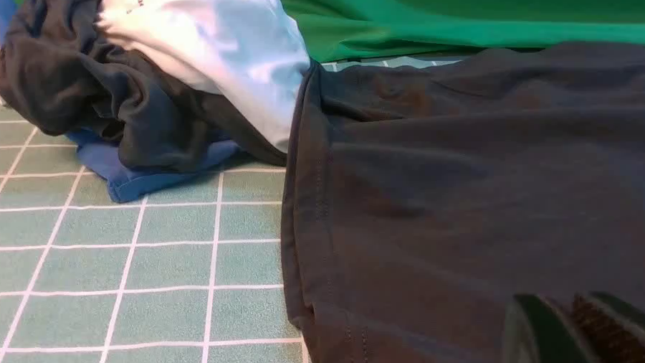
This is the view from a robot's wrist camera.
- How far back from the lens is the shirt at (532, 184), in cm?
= 45.3
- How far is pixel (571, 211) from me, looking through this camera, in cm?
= 42.6
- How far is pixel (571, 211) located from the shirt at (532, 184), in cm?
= 3.6
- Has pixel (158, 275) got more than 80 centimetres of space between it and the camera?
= No
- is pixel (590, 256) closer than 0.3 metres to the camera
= No
